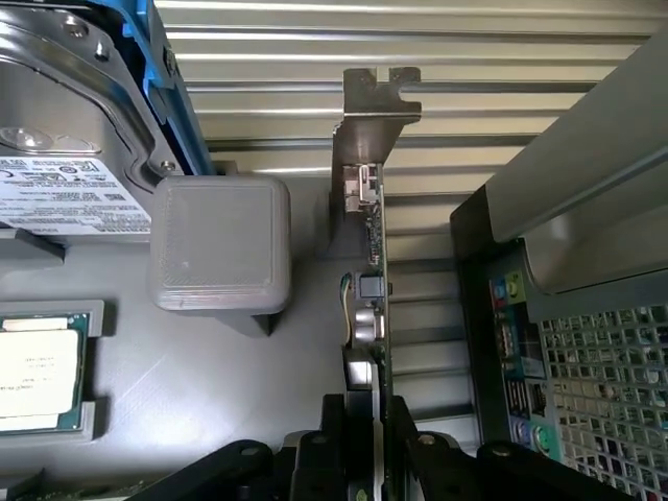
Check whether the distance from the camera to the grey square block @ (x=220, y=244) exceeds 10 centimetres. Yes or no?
no
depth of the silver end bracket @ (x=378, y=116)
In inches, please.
4.5 inches
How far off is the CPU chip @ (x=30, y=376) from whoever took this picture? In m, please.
0.185 metres
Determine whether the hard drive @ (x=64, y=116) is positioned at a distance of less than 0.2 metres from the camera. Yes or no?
yes
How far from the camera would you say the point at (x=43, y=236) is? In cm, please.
18.9 centimetres
